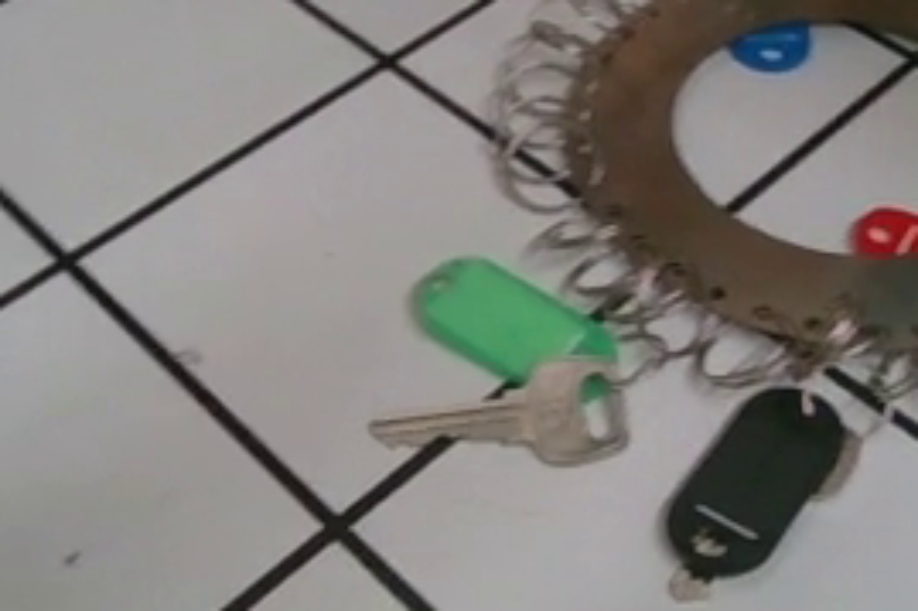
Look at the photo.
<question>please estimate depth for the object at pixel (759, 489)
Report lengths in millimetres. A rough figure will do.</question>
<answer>267</answer>
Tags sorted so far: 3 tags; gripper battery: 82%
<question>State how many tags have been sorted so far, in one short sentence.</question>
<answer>So far, 3 tags have been sorted.</answer>
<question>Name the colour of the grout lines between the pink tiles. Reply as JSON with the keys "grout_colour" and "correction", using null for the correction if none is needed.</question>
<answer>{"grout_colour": "black", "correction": "The tiles are white, not pink."}</answer>
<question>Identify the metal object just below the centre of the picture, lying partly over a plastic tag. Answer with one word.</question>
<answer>Key</answer>
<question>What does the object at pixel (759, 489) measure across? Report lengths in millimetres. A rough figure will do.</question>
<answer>22</answer>
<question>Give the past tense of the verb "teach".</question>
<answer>It's "taught"</answer>
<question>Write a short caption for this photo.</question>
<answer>Tagged keys on a tiled surface</answer>
